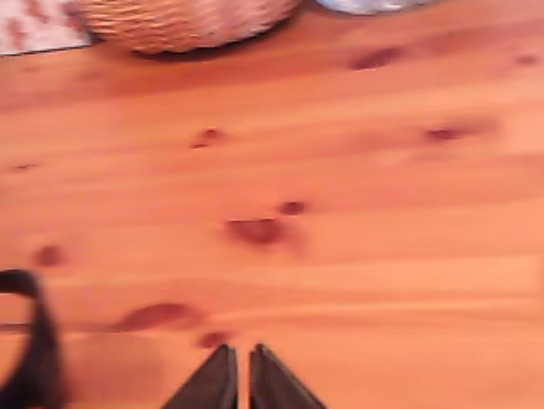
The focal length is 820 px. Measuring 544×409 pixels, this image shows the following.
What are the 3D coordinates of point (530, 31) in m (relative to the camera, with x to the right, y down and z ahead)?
(0.177, -0.119, 0.574)

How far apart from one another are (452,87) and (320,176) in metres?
0.118

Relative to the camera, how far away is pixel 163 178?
1.738 feet

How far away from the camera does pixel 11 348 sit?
41.4 centimetres

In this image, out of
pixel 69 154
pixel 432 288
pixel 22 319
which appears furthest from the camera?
pixel 69 154

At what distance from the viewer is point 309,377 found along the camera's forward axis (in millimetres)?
347

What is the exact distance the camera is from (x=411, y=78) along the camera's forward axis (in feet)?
1.838

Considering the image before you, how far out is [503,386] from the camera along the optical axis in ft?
1.047

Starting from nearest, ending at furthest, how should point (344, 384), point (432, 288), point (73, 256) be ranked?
point (344, 384) → point (432, 288) → point (73, 256)

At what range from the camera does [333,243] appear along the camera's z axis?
0.423 m

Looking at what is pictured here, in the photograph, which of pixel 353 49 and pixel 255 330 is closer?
pixel 255 330

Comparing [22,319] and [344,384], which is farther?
[22,319]

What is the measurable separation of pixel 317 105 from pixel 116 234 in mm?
171

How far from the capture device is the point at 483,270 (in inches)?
14.88

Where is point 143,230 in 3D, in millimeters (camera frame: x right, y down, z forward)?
(-76, 16, 480)

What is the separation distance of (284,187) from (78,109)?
260mm

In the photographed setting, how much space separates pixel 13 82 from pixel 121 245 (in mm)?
366

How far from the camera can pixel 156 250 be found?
45.9 cm

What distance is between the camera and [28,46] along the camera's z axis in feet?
2.698

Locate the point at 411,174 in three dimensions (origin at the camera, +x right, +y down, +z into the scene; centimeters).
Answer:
(7.7, -1.7, 46.1)

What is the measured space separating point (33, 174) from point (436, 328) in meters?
0.344

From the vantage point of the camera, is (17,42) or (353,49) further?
(17,42)

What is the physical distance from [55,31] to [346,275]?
52.1cm
